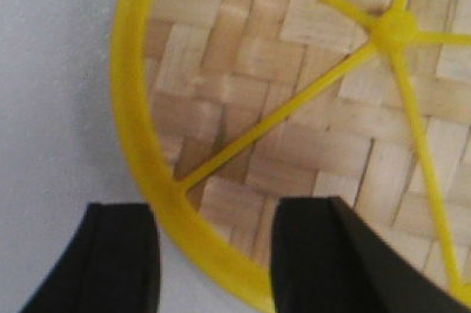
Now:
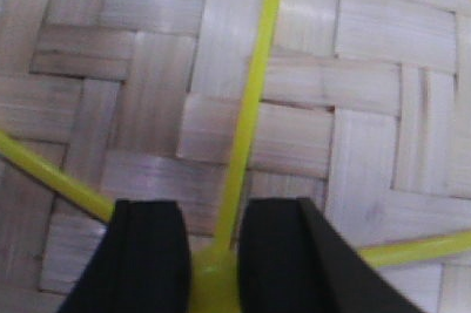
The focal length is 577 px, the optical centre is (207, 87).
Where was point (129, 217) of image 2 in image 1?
on the gripper
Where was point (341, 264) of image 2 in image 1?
on the gripper
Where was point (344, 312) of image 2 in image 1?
on the gripper
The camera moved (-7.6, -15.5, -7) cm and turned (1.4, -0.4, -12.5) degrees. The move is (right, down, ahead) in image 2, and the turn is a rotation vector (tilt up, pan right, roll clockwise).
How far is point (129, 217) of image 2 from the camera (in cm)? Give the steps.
Same point in image 1: it moves with the camera, so can't triangulate
Estimated depth ≈ 10.4 cm
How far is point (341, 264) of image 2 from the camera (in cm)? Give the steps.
Same point in image 1: it moves with the camera, so can't triangulate
Estimated depth ≈ 8.9 cm
